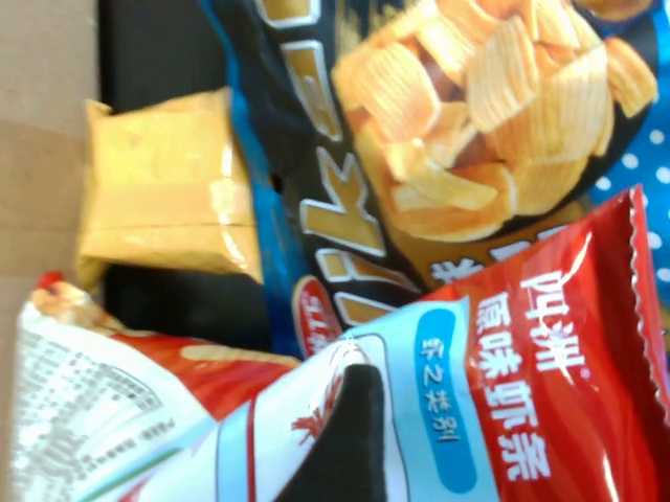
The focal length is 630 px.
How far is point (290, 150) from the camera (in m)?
0.195
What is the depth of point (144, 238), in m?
0.253
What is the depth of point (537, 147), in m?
0.139
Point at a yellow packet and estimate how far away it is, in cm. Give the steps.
Pixel: (169, 198)
Opposite edges: (161, 103), (168, 267)
Span in pixels = sqrt((168 - 161)^2 + (267 - 103)^2) = 164 px
Physical span ≈ 6.5 cm
Distance = focal length * physical span / span in pixels = 630 * 6.5 / 164 = 25.0 cm
